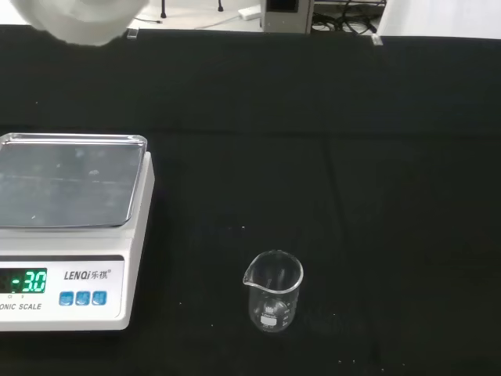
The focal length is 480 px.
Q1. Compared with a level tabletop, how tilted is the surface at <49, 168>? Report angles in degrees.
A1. 1

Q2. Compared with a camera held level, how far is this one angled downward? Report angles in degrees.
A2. 44

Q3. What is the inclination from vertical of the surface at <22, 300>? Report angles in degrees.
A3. 69

